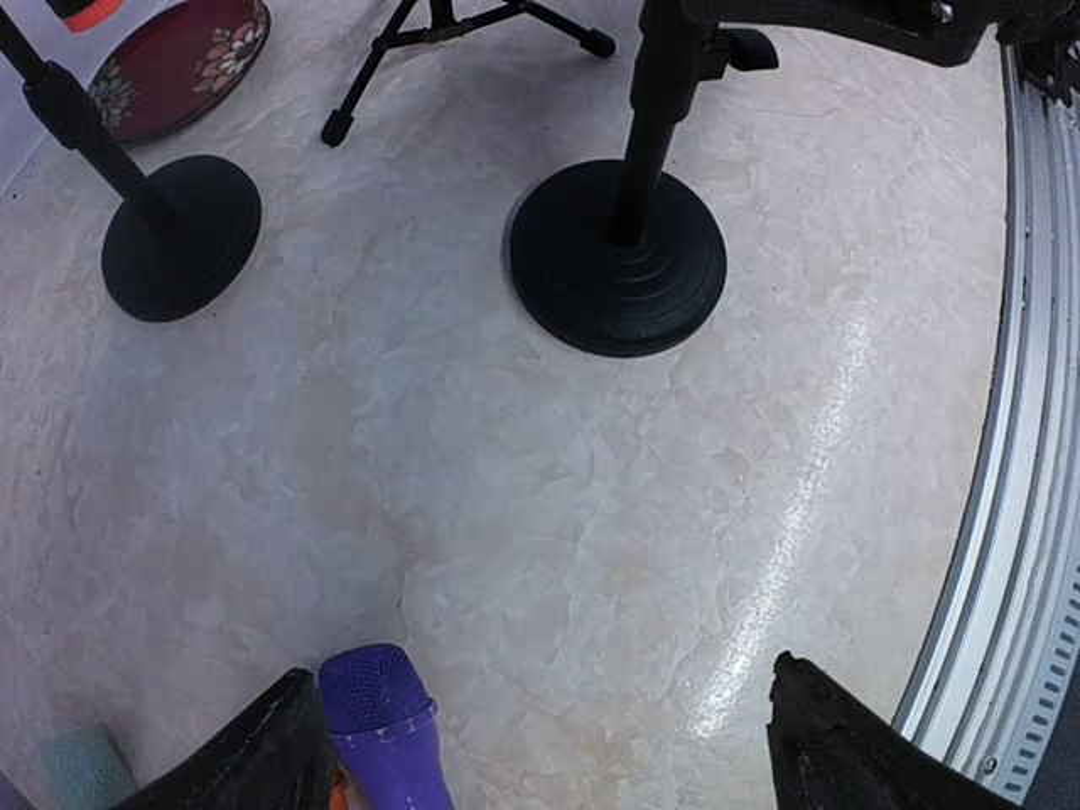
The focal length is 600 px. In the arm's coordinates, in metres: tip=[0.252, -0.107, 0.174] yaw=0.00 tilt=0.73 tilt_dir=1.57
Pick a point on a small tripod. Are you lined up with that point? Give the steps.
Small tripod: pixel (444, 29)
Where the gripper would land if it went straight down: (547, 621)
Gap right in the image ≈ -0.058 m
Gap up in the image ≈ 0.345 m
Image right, in the arm's axes = (cos(yaw), sin(yaw)) = (cos(0.00), sin(0.00)) = (1.000, 0.000)
Image up, in the arm's axes = (-sin(yaw), cos(yaw)) = (0.000, 1.000)
Move = gap right · image right + gap up · image up = -0.058 · (1.000, 0.000) + 0.345 · (0.000, 1.000) = (-0.058, 0.345) m
Target = tip + move = (0.252, -0.107) + (-0.058, 0.345) = (0.194, 0.238) m
Distance to move = √((-0.058)² + 0.345²) = 0.350 m
Lined up (within 0.02 m)? 0.350 ≥ 0.02, so no
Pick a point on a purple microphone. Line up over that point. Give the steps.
Purple microphone: pixel (380, 707)
Where the gripper would land if it went straight down: (547, 621)
Gap right in the image ≈ -0.064 m
Gap up in the image ≈ -0.032 m
Image right, in the arm's axes = (cos(yaw), sin(yaw)) = (cos(0.00), sin(0.00)) = (1.000, 0.000)
Image up, in the arm's axes = (-sin(yaw), cos(yaw)) = (0.000, 1.000)
Move = gap right · image right + gap up · image up = -0.064 · (1.000, 0.000) + (-0.032) · (0.000, 1.000) = (-0.064, -0.032) m
Target = tip + move = (0.252, -0.107) + (-0.064, -0.032) = (0.188, -0.139) m
Distance to move = √((-0.064)² + (-0.032)²) = 0.072 m
Lined up to begin with (within 0.02 m)? 0.072 ≥ 0.02, so no
